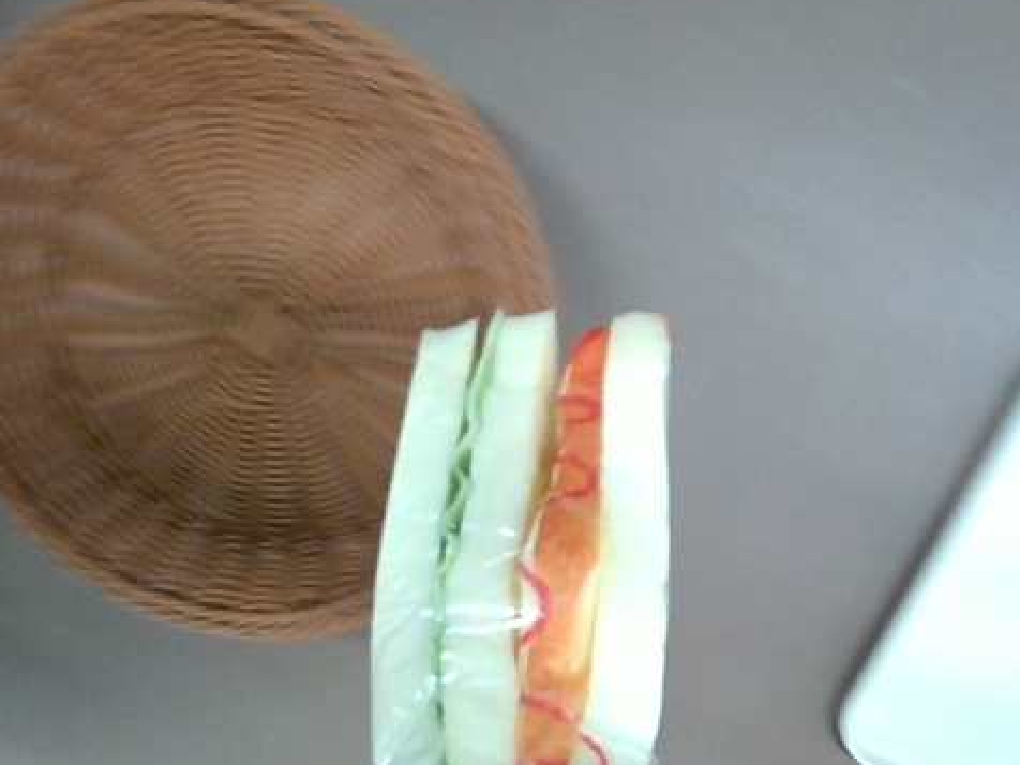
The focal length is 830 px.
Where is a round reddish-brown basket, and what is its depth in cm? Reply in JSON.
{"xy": [215, 204], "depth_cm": 39.7}
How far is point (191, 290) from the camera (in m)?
0.409
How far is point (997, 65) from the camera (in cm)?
39.7
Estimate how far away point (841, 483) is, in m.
0.452
